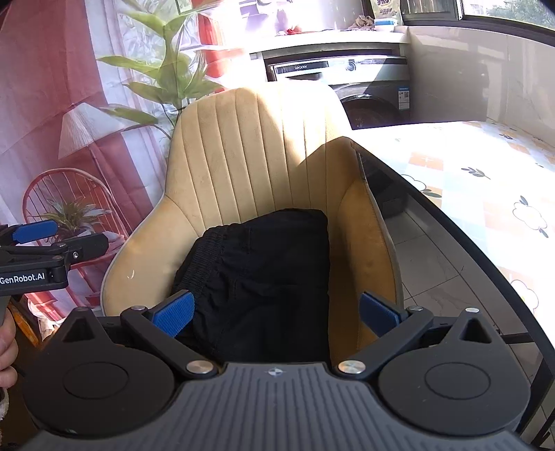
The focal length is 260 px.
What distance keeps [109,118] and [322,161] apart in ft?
1.877

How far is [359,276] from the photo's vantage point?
0.393 m

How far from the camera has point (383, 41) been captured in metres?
0.761

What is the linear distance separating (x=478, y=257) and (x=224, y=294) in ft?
1.373

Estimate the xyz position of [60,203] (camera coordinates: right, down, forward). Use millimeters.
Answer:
(-705, -90, 633)

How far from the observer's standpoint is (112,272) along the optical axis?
0.452 meters

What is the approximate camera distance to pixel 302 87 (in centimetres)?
50.9

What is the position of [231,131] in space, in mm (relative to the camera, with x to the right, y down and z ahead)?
(-102, -229, 566)

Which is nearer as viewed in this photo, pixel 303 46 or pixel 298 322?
pixel 298 322

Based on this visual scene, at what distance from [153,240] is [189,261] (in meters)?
0.099

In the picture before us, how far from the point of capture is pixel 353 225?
462 mm

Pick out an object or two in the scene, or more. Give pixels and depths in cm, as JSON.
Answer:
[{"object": "washing machine", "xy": [367, 90], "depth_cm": 86.6}, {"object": "tan velvet chair", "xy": [249, 167], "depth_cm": 58.9}, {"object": "patterned cloth", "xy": [486, 180], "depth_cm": 27.5}]

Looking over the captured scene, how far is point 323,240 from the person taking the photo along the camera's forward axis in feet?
1.701

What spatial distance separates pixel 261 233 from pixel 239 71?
412 millimetres

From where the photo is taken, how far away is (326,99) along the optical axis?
50.8cm

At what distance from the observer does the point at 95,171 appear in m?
0.627

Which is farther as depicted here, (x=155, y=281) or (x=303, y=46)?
(x=303, y=46)

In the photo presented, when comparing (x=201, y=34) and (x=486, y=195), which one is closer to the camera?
(x=486, y=195)
